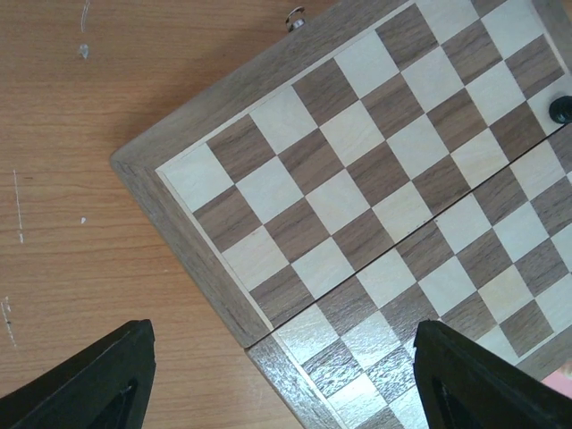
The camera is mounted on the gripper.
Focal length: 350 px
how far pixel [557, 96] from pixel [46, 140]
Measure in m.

~0.329 m.

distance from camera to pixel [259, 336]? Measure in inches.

~8.5 in.

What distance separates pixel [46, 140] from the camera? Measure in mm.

~221 mm.

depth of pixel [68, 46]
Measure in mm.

~217 mm.

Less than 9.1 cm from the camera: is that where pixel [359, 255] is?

No.

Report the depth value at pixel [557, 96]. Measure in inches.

~8.8 in.

